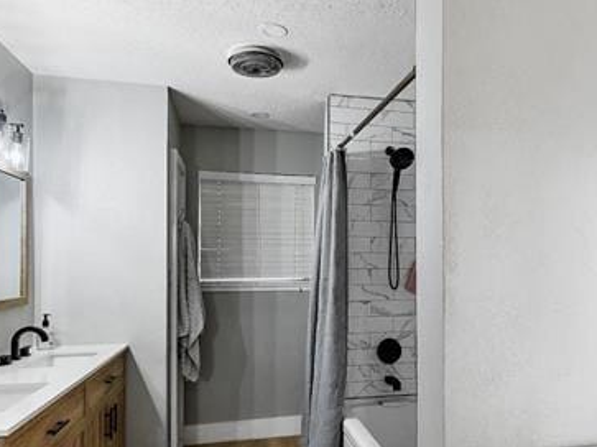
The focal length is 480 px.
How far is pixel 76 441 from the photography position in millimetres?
2062

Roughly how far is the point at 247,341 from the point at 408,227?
5.55 feet

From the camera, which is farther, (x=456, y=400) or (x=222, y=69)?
(x=222, y=69)

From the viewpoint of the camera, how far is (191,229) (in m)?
3.89

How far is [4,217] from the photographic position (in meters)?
2.65

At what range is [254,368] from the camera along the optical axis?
3909 mm

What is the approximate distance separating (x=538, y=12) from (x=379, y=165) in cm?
180

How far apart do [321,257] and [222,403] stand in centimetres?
171

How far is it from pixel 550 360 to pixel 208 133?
3313 millimetres

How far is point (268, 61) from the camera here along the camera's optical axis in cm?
264

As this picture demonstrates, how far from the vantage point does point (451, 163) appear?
1.28 meters

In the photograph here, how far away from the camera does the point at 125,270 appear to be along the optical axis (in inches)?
120

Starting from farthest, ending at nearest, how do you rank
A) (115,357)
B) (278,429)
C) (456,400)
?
(278,429), (115,357), (456,400)

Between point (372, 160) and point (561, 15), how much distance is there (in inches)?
70.6

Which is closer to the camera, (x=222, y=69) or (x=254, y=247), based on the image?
(x=222, y=69)

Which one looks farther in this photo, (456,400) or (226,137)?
(226,137)

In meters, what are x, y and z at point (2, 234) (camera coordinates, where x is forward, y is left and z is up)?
(2.63, 1.50, -0.07)

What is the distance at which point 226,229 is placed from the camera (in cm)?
401

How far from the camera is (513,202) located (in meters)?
1.30

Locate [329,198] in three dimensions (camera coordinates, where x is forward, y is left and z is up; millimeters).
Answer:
(2902, -199, 145)

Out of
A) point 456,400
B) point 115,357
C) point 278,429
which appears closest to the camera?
point 456,400

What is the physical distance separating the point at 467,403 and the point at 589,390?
39 centimetres

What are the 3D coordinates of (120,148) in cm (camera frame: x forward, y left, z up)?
(311, 106, 44)
